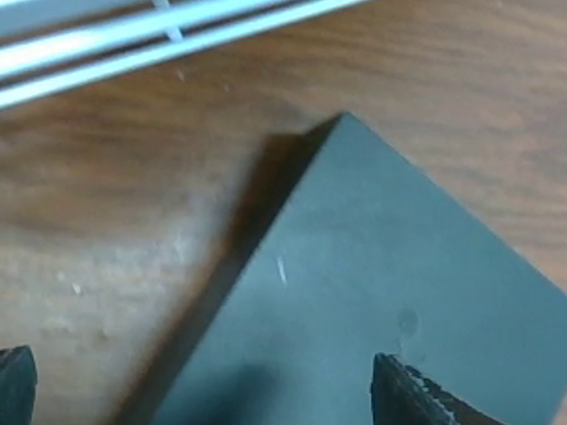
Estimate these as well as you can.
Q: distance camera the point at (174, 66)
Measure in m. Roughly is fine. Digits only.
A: 0.20
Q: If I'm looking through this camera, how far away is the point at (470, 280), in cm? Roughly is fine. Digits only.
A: 20
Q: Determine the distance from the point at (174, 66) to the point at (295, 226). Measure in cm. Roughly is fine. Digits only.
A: 6
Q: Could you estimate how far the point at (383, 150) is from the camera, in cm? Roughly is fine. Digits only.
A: 19
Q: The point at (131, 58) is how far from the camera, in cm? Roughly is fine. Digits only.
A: 19
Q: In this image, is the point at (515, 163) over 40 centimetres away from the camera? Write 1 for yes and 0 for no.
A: 0
